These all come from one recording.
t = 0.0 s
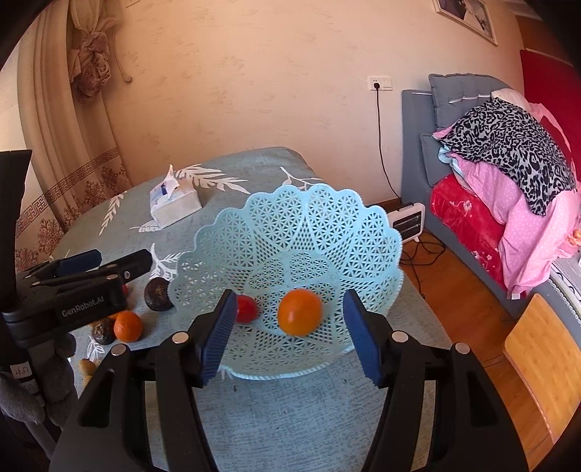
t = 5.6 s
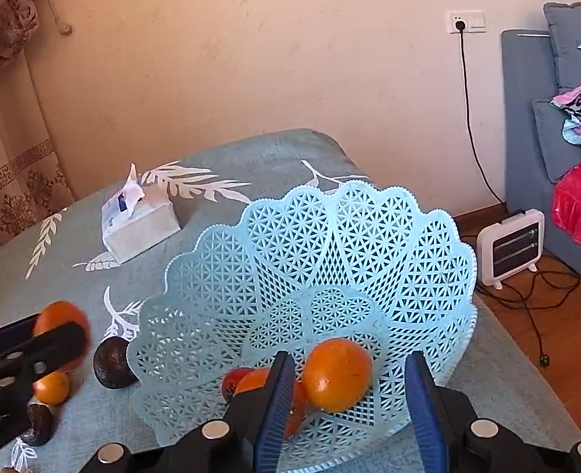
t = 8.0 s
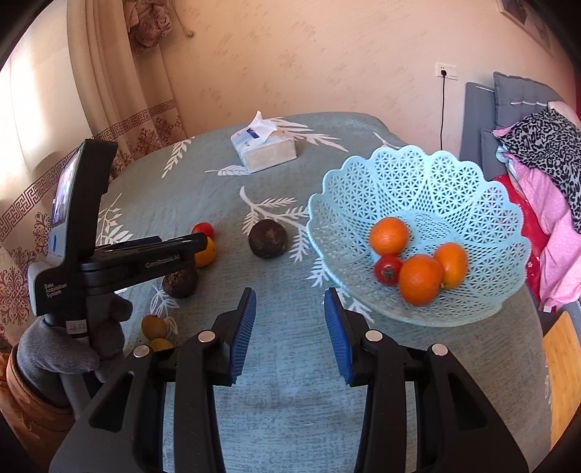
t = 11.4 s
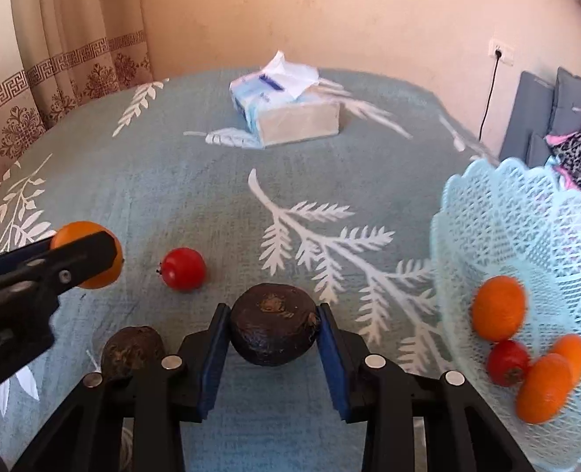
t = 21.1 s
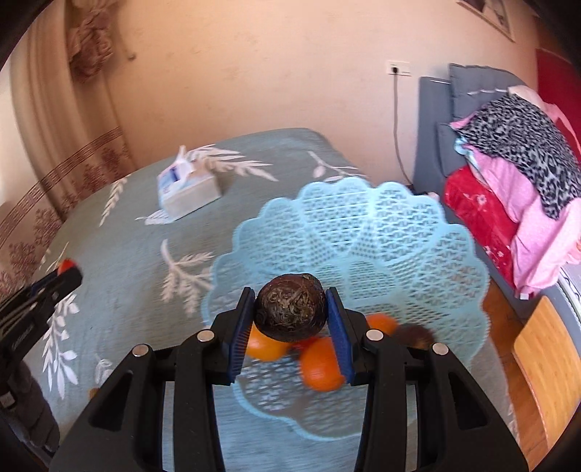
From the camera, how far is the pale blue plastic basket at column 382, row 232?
Maybe 20.8 cm.
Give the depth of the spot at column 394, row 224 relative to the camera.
Roughly 20.0 cm.
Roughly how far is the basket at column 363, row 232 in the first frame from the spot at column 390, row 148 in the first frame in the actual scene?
Straight line: 135.8 cm.
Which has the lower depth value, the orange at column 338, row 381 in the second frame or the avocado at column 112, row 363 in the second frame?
The orange, I think.
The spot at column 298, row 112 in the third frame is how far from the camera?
Approximately 102.2 cm.
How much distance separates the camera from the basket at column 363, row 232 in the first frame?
The depth is 21.9 cm.
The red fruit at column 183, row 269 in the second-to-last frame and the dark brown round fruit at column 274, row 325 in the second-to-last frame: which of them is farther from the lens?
The red fruit is further.
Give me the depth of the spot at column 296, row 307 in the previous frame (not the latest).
About 11.0 cm from the camera.
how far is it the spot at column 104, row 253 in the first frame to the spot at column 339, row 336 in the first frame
About 45.9 cm apart.
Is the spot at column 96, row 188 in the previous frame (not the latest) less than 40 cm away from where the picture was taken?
yes
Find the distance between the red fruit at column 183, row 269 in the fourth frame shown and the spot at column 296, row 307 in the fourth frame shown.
That's roughly 7.5 cm.
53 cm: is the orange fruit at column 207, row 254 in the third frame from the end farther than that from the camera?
no
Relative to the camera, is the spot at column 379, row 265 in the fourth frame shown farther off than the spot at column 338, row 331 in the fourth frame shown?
yes
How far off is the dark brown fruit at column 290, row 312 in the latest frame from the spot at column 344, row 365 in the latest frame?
4.0 cm
